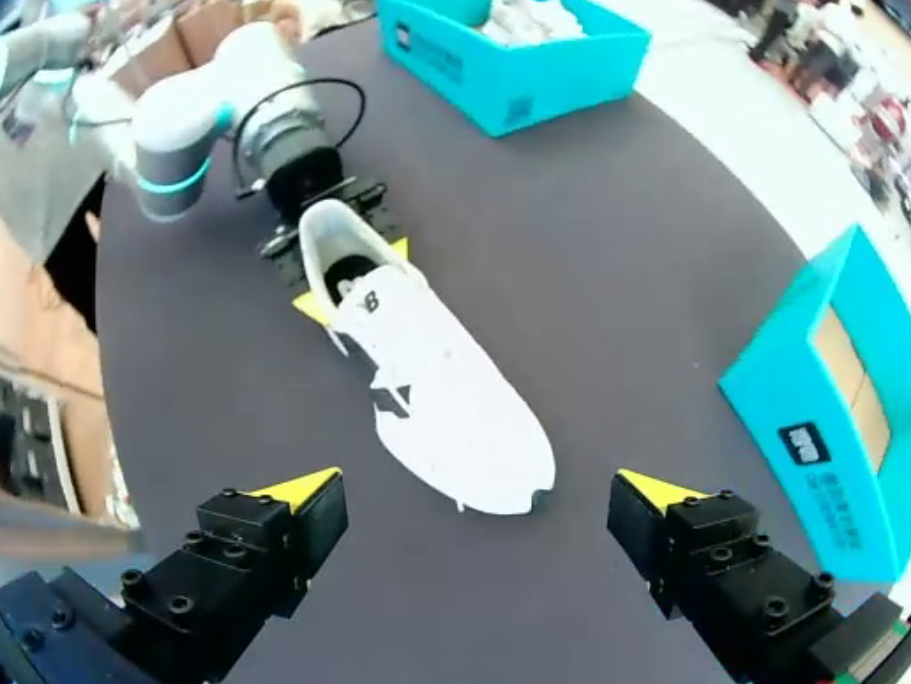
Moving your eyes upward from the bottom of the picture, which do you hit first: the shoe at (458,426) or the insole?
the shoe

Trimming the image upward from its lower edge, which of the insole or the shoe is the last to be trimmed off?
the insole

